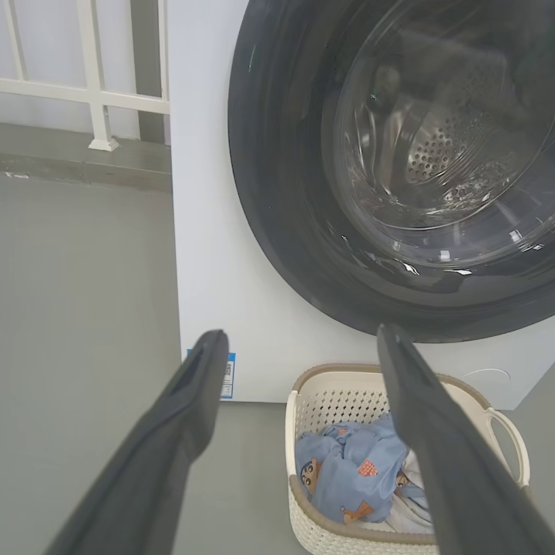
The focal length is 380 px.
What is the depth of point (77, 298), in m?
0.726
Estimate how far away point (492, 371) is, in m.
0.607
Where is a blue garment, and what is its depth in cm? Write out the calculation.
Location: (349, 457)
Edges: (345, 422), (362, 518)
Span in the image = √((362 − 345)² + (518 − 422)²) = 97 px
Physical span ≈ 12.7 cm
Distance = focal length × physical span / span in the image = 380 × 12.7 / 97 = 49.8 cm
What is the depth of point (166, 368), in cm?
63.2
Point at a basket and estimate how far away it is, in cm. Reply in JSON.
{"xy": [339, 390], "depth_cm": 55.2}
